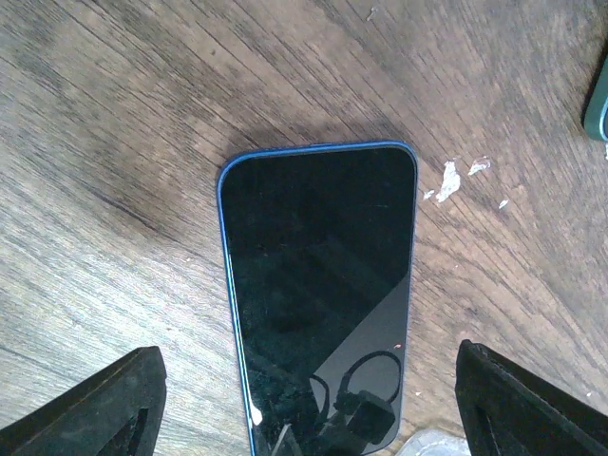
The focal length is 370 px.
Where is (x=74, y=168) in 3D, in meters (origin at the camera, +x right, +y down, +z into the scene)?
(-0.067, -0.018, 0.105)

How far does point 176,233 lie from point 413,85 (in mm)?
95

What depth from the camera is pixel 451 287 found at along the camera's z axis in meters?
0.17

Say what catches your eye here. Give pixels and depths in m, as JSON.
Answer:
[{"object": "phone", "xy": [318, 275], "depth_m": 0.135}]

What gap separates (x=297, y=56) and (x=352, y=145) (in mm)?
32

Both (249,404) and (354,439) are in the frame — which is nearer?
(249,404)

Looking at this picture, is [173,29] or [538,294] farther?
[538,294]

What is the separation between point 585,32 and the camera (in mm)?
143

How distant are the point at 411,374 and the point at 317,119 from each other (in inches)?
5.24

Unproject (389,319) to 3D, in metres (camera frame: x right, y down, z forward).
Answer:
(0.034, 0.037, 0.154)

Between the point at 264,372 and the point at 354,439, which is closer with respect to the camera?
the point at 264,372

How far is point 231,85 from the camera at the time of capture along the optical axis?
110mm

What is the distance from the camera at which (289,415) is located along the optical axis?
0.15 m

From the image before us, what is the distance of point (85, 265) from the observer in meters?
0.12

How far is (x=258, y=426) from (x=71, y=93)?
136 mm

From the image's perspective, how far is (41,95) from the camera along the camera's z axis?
0.10 metres

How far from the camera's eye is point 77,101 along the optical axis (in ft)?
0.33

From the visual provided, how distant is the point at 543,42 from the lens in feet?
0.45
